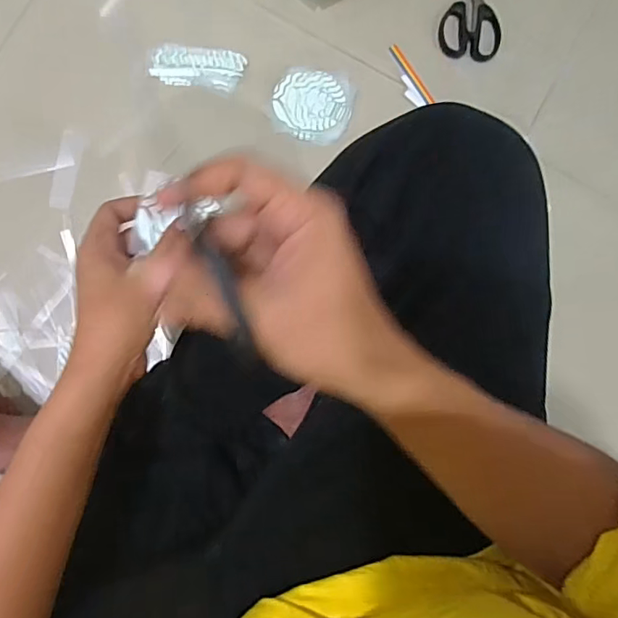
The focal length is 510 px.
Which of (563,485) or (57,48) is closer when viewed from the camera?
(563,485)

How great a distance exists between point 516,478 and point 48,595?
0.981 ft

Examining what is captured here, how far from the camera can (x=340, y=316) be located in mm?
248

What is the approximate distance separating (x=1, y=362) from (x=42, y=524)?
297 mm

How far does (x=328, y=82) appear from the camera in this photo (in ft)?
1.956

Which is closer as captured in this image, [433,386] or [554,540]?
[433,386]

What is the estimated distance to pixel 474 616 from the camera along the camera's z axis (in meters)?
0.329

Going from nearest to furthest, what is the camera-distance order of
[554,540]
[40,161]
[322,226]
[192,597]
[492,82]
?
[322,226], [554,540], [192,597], [40,161], [492,82]

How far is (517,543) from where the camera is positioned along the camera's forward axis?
35.8 centimetres

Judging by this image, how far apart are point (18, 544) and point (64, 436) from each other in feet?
0.210

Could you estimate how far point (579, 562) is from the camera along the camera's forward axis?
346mm

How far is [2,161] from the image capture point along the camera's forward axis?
1.760 ft

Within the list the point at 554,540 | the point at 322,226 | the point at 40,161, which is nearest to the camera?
the point at 322,226

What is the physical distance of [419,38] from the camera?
0.621m

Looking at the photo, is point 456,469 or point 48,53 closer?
point 456,469

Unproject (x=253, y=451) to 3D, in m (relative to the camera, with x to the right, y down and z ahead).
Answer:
(-0.057, 0.137, 0.508)

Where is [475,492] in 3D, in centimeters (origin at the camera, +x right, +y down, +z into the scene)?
(10.4, 11.5, 35.0)

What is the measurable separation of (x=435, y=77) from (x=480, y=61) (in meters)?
0.057

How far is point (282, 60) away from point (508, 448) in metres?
0.497

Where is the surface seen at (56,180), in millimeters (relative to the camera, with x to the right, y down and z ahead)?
(-289, -149, 549)

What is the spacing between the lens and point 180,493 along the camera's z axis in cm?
46.8

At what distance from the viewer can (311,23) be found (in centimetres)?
60.4

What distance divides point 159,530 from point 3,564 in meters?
0.182
